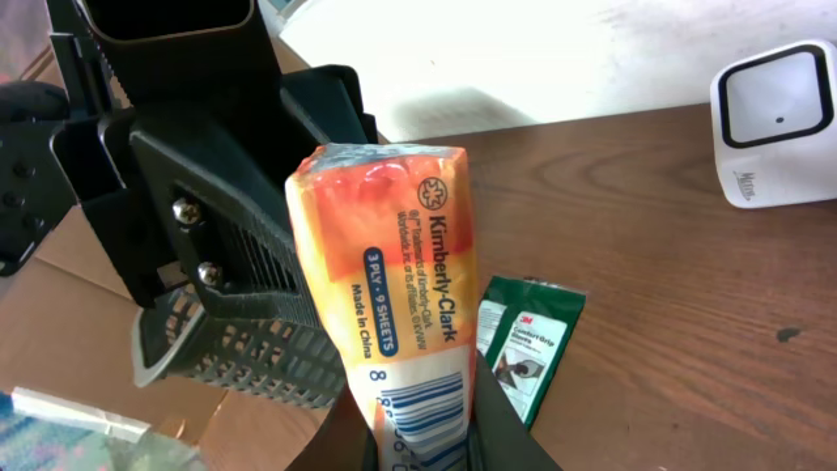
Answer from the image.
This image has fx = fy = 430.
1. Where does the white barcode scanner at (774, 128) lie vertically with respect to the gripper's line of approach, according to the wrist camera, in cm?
0.3 cm up
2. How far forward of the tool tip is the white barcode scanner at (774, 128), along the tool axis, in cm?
29.5 cm
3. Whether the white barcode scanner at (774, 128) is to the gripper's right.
yep
